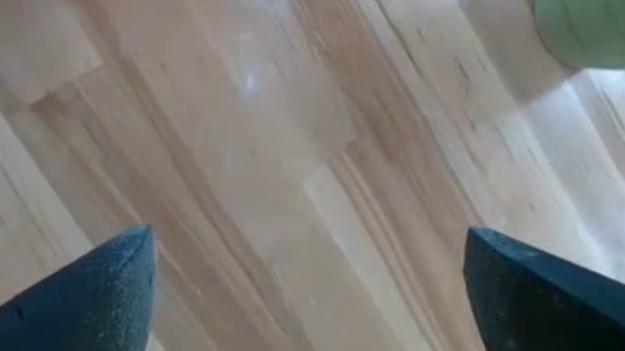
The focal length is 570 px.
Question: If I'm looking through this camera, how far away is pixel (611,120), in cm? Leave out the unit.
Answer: 35.6

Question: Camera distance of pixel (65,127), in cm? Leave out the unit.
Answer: 21.6

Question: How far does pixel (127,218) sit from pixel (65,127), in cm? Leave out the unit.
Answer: 4.3

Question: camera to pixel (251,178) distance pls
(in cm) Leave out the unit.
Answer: 24.9

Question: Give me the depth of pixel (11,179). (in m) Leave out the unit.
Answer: 0.205

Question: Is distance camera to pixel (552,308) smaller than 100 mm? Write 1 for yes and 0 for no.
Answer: 1

